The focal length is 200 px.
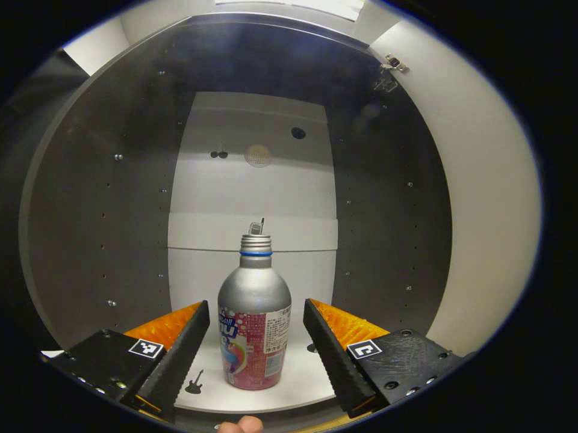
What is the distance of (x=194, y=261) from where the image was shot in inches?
11.40

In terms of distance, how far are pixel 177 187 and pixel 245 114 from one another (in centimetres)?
24.0

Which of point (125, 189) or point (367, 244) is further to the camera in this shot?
point (367, 244)

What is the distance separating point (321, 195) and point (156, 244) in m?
0.32

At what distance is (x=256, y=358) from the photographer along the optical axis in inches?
4.28

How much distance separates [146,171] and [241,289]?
203 millimetres

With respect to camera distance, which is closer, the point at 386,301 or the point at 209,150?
the point at 386,301

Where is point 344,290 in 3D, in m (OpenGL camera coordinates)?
(0.110, -0.158, -0.335)

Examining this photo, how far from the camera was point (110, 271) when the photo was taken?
4.34 inches

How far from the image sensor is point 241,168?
343 millimetres

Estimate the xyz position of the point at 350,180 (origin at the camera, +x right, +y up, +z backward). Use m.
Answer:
(0.118, 0.077, -0.349)

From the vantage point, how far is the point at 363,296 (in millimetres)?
281

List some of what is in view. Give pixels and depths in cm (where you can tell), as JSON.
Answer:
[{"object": "white back panel", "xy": [255, 192], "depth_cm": 34.2}, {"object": "metal hinge", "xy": [392, 67]}, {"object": "blue neck ring", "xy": [256, 254]}]

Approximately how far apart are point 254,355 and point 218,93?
21.70 inches

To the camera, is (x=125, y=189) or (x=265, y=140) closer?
(x=125, y=189)

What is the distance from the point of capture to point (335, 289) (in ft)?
1.18

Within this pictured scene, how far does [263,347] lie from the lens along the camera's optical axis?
11.1cm

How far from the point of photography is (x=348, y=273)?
33.1 cm
